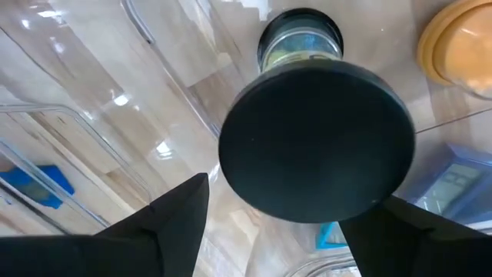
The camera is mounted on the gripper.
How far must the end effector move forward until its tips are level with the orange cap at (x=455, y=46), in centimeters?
The fingertips would come level with the orange cap at (x=455, y=46) after a forward move of 2.2 cm.
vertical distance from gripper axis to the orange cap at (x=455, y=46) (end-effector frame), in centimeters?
In the gripper's own frame, the orange cap at (x=455, y=46)'s up/down displacement from the approach line is 5.5 cm up.
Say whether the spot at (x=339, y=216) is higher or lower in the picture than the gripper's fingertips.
In the picture, the spot at (x=339, y=216) appears lower than the gripper's fingertips.
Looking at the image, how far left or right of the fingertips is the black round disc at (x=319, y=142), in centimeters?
The horizontal offset in the image from the tool tip to the black round disc at (x=319, y=142) is 0.6 cm to the right.
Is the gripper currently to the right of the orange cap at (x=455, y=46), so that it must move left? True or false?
false
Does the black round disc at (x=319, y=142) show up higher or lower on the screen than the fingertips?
In the 2D image, the black round disc at (x=319, y=142) appears higher than the fingertips.
